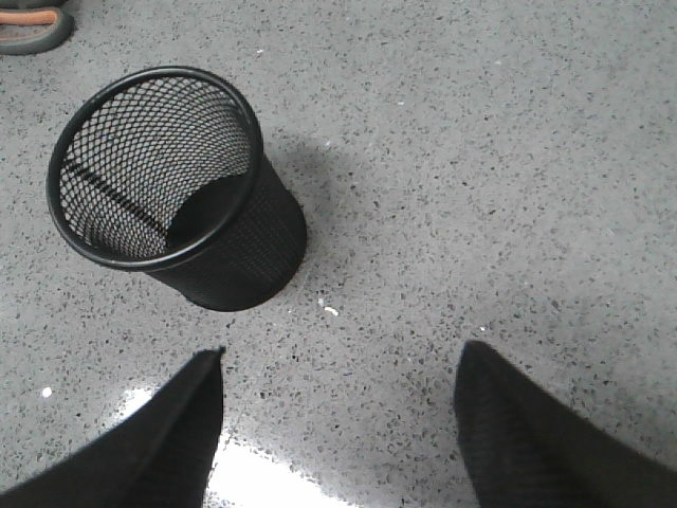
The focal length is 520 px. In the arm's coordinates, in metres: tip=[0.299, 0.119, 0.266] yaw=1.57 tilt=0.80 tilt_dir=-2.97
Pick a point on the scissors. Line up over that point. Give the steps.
Scissors: at (55, 23)
Where the gripper would land: (397, 430)
Error right in the picture ≈ -0.217 m
Error up in the picture ≈ 0.276 m
Picture right, in the arm's axes = (cos(yaw), sin(yaw)) = (cos(1.57), sin(1.57)) = (0.001, 1.000)
Picture up, in the arm's axes = (-sin(yaw), cos(yaw)) = (-1.000, 0.001)
Move = error right × picture right + error up × picture up = -0.217 × (0.001, 1.000) + 0.276 × (-1.000, 0.001) = (-0.276, -0.217) m
Goal = tip + move = (0.299, 0.119) + (-0.276, -0.217) = (0.023, -0.098) m
Distance to move = √((-0.276)² + (-0.217)²) = 0.351 m
Lined up before the move (within 0.02 m)? 0.351 ≥ 0.02, so no
